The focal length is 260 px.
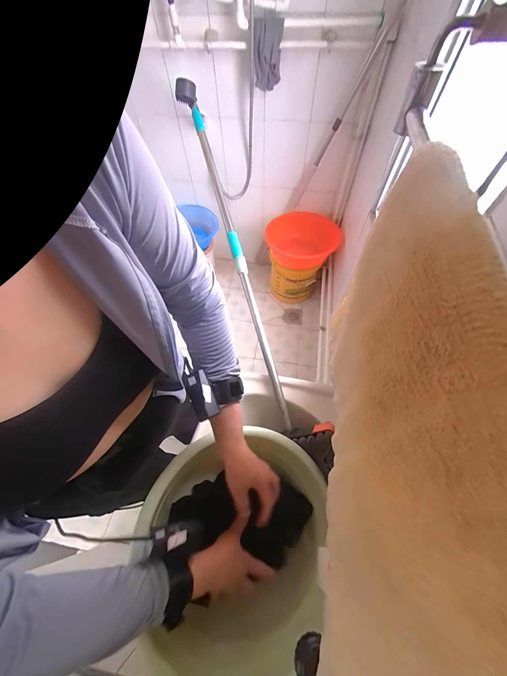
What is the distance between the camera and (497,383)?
0.10 m

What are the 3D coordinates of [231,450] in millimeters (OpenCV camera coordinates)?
(-33, 171, 400)

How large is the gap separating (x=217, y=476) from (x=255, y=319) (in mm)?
362

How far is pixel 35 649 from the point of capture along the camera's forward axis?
0.21 m

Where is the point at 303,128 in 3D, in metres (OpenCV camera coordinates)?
(0.203, -0.850, 1.068)

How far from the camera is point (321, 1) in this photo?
78.3cm

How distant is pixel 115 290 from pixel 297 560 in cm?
55.8

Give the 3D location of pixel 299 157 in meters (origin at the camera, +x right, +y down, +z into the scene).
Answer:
(0.204, -0.799, 1.168)

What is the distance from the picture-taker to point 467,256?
5.16 inches

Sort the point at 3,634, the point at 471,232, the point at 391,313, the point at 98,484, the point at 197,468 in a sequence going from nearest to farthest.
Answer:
1. the point at 471,232
2. the point at 391,313
3. the point at 3,634
4. the point at 98,484
5. the point at 197,468

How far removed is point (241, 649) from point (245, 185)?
1.56 m

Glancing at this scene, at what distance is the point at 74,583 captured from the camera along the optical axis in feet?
0.88

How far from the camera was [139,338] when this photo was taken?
26.0 cm

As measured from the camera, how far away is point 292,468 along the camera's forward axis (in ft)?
1.73

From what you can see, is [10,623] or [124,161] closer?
[124,161]

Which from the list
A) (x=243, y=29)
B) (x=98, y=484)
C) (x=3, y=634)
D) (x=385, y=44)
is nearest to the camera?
(x=3, y=634)

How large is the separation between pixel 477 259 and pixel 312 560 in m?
0.56

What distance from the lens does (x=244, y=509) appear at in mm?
424

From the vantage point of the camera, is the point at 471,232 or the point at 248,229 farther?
the point at 248,229

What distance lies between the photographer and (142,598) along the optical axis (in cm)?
29.5

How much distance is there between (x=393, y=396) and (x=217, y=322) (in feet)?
0.89

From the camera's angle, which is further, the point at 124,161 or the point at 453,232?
the point at 124,161

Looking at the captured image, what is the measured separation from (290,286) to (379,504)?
1417mm
